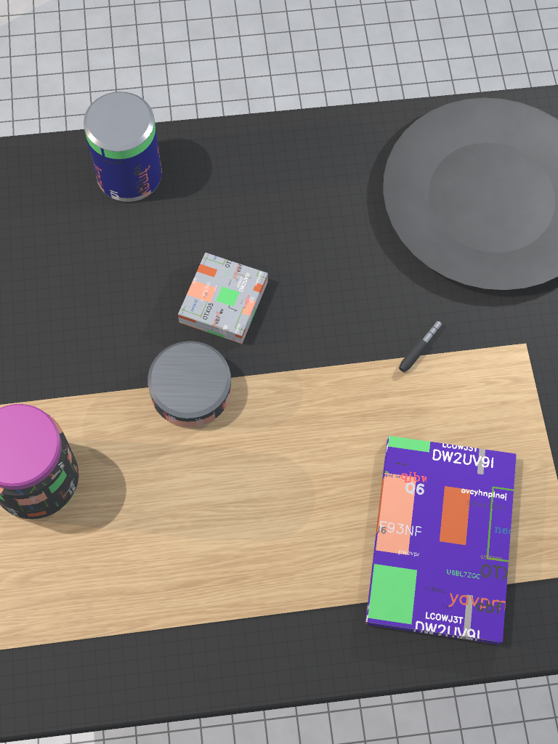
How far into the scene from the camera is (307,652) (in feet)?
3.725

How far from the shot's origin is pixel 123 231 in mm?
1309

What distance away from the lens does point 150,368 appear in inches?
47.64

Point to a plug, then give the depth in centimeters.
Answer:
(418,349), 124.4 centimeters

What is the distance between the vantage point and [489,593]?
1.143 meters

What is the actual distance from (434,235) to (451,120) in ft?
0.492

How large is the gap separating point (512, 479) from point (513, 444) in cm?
4.5

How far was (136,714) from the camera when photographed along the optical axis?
1111 millimetres

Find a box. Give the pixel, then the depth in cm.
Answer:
(223, 298), 125.4 cm

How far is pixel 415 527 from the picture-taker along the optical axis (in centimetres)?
116.8

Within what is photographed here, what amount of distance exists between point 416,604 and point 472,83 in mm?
1242

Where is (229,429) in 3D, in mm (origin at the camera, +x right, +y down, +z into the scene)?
(-51, 60, 1219)

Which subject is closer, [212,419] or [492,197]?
[212,419]

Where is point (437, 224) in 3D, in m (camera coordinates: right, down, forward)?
(0.176, -0.163, 1.312)

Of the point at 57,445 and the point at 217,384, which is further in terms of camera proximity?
the point at 217,384

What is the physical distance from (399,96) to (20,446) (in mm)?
1236

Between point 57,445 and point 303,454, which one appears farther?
point 303,454

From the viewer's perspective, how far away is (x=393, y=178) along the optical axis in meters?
1.322

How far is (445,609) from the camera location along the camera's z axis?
44.76 inches
